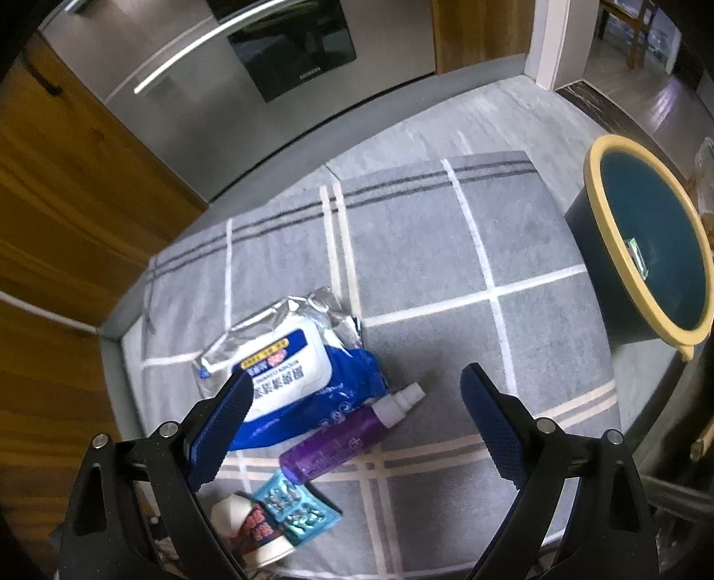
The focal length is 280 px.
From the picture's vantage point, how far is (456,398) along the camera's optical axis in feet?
0.636

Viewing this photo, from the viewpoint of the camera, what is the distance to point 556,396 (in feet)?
0.565

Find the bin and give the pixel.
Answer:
[648,263]

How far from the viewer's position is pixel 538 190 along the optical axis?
0.743 ft

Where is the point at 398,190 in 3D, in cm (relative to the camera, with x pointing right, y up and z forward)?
(4.0, 9.6, 25.6)

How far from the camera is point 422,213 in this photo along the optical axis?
0.244m

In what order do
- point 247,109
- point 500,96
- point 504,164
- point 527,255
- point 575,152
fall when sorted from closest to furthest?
point 527,255, point 504,164, point 247,109, point 575,152, point 500,96

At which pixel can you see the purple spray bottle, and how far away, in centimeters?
(344, 439), 17.8 centimeters

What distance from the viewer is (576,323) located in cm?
18.4

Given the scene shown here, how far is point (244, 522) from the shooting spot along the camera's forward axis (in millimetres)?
168

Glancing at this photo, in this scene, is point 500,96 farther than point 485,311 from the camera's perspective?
Yes

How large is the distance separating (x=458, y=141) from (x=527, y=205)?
414 millimetres

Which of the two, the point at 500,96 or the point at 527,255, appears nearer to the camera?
the point at 527,255

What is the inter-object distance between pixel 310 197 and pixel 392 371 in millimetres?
189

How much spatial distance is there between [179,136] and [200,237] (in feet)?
0.708

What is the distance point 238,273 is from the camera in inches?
10.55

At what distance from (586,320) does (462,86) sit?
2.288 ft

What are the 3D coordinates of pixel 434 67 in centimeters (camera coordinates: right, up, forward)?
(18.0, 51.8, 47.6)

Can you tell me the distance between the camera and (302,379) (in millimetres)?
195
